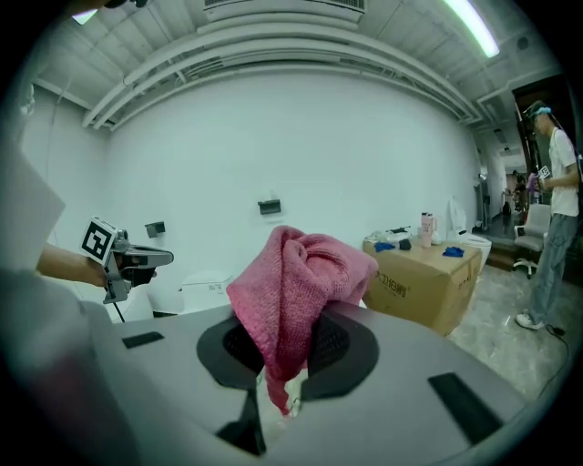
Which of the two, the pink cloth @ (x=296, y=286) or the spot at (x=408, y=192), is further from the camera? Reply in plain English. The more distant is the spot at (x=408, y=192).
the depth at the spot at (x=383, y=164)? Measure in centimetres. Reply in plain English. It's roughly 113.7 cm from the lens.
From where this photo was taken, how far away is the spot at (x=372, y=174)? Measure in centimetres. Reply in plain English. Somewhere near 113.8 cm.
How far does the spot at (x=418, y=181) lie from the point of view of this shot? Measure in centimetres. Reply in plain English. That's 120.2 cm.
